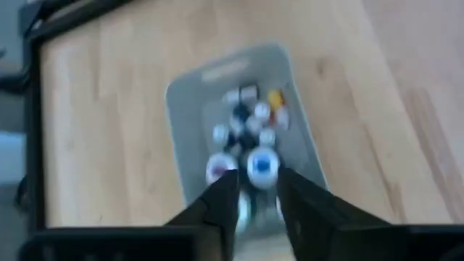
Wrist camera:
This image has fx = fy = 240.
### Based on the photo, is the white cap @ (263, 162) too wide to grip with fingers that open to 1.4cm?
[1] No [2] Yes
[2]

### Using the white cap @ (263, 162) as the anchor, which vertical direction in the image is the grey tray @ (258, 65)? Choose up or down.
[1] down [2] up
[2]

